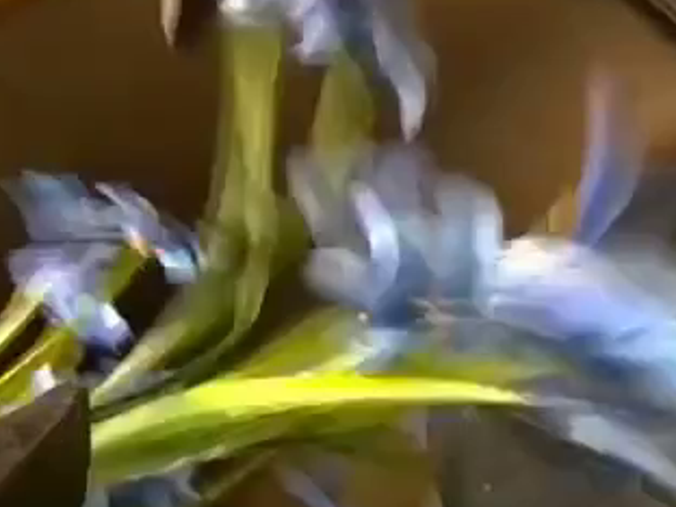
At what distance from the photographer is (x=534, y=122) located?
1.551ft

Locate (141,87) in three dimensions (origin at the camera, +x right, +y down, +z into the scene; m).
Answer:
(-0.104, -0.088, 0.364)

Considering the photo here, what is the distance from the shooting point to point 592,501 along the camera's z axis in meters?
0.07

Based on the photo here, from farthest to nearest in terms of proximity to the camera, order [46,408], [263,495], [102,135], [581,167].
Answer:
[581,167], [102,135], [263,495], [46,408]

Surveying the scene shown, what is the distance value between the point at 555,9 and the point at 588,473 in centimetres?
52.2

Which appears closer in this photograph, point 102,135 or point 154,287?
point 154,287

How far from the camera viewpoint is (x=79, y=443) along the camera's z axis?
9.0 centimetres

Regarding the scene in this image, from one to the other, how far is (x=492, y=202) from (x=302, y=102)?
0.404ft

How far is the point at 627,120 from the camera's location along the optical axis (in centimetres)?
50.9

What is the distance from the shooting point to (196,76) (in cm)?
38.3

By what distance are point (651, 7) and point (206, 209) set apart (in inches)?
16.58

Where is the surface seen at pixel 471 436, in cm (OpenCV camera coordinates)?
(1.7, 2.4, 9.6)

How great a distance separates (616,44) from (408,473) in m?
0.38

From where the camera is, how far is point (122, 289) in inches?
11.39

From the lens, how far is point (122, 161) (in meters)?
0.34

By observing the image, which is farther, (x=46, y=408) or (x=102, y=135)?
(x=102, y=135)

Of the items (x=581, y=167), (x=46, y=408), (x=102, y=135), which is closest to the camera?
(x=46, y=408)

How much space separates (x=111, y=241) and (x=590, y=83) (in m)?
0.36

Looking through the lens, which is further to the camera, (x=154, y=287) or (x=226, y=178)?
(x=226, y=178)

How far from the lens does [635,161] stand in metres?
0.49

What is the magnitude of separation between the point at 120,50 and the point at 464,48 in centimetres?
22.8

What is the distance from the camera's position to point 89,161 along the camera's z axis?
32.9 cm

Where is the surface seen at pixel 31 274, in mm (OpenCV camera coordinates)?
(-131, 8, 284)
